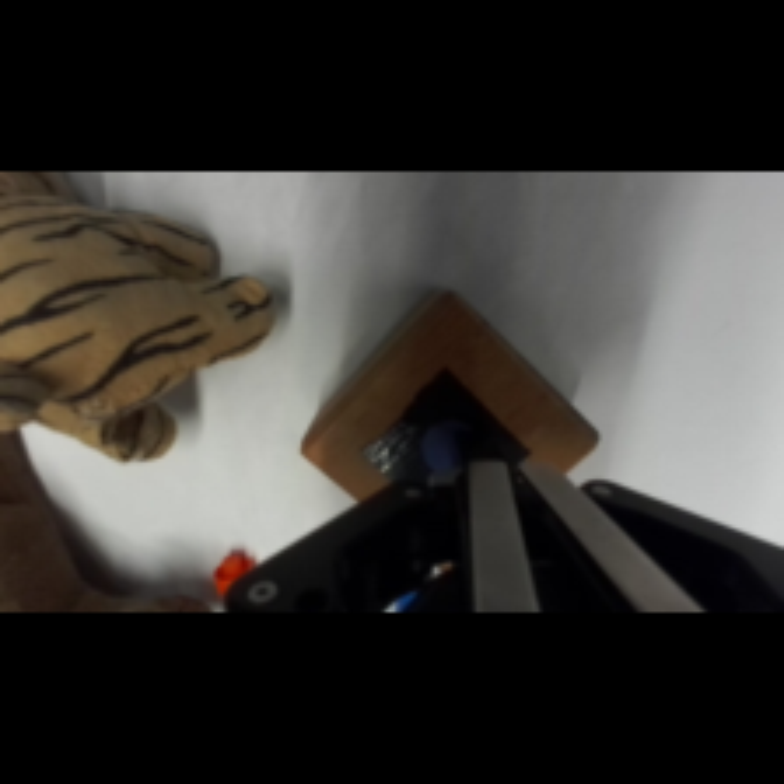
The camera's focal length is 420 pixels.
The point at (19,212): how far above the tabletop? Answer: ~2.2in
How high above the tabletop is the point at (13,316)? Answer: ~2.9in
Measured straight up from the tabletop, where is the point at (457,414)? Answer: ~1.5in
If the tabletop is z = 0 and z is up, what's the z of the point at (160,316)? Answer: ~2.3in
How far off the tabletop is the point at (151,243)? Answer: ~1.5in
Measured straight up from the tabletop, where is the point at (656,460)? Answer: ~0.0in
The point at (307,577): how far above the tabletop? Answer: ~4.9in
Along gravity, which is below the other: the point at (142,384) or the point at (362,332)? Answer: the point at (362,332)
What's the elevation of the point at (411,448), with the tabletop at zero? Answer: ~1.5in
